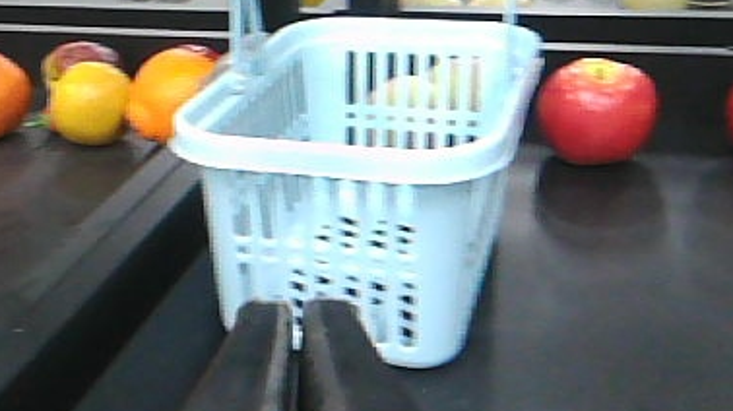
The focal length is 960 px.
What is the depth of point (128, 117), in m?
0.913
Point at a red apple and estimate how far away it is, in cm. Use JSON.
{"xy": [598, 103], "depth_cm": 79.5}
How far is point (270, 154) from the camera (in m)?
0.517
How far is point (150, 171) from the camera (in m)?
0.712
